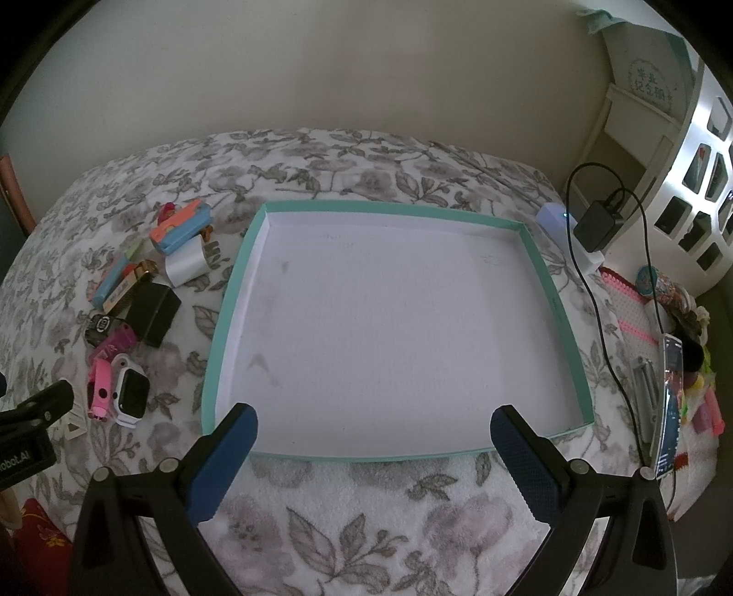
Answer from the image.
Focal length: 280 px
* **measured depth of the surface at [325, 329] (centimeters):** 22
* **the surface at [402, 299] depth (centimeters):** 24
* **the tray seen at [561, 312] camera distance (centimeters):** 22
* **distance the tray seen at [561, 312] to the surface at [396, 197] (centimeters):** 23
